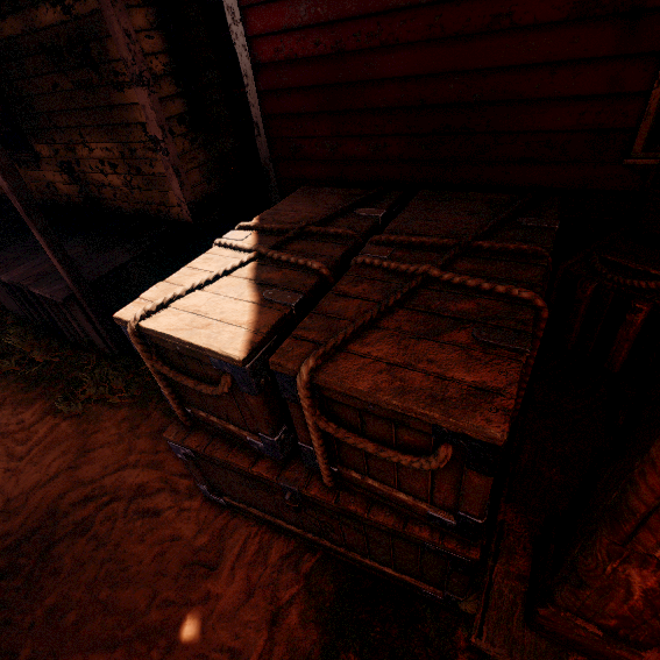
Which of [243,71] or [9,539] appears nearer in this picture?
[9,539]

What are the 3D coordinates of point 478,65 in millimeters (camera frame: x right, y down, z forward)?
(1095, -1939, 2709)

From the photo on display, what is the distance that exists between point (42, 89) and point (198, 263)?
16.4ft

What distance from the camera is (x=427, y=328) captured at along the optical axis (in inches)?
64.9

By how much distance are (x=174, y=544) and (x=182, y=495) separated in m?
0.38

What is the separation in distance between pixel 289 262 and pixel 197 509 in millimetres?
2192

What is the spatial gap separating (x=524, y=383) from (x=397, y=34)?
274cm

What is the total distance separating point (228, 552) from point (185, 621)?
45 cm

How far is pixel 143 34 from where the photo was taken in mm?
4124

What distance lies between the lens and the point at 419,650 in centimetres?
220

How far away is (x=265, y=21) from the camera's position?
3.25 metres

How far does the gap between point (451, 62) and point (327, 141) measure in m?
1.29

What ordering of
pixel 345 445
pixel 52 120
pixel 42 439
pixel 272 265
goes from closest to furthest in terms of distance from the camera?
pixel 345 445
pixel 272 265
pixel 42 439
pixel 52 120

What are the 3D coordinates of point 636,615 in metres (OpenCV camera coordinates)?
(0.91, 0.85, 1.12)

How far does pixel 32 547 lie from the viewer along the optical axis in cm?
299

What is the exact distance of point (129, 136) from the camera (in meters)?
4.83

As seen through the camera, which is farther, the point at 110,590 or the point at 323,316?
the point at 110,590

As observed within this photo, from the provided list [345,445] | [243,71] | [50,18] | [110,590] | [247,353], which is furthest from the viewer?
[50,18]

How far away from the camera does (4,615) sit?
264 centimetres

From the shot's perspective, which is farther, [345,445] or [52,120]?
[52,120]

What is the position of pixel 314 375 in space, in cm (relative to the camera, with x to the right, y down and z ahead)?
(-6, 19, 153)

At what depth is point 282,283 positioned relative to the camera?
83.4 inches

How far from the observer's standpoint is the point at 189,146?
492 centimetres
